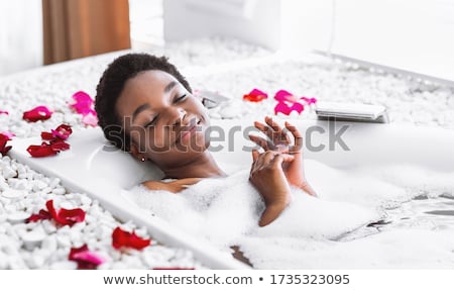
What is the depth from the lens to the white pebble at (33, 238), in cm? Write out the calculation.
Opposite edges: (21, 237), (45, 237)
Physical size across the view ≈ 5.3 cm
Apparent size = 45 − 21 = 24 px
Focal length ≈ 740 px
Depth = focal length × physical size ÷ apparent size = 740 × 5.3 ÷ 24 = 163.4 cm
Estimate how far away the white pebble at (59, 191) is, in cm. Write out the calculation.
Opposite edges: (51, 191), (66, 191)
Physical size across the view ≈ 3.8 cm
Apparent size = 66 − 51 = 15 px
Depth = focal length × physical size ÷ apparent size = 740 × 3.8 ÷ 15 = 187.5 cm
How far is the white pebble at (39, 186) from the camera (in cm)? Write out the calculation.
Opposite edges: (32, 185), (47, 185)
Physical size across the view ≈ 4.0 cm
Apparent size = 47 − 32 = 15 px
Depth = focal length × physical size ÷ apparent size = 740 × 4.0 ÷ 15 = 197.3 cm
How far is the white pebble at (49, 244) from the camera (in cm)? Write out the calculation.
Opposite edges: (50, 235), (50, 251)
Physical size across the view ≈ 3.5 cm
Apparent size = 251 − 235 = 16 px
Depth = focal length × physical size ÷ apparent size = 740 × 3.5 ÷ 16 = 161.9 cm
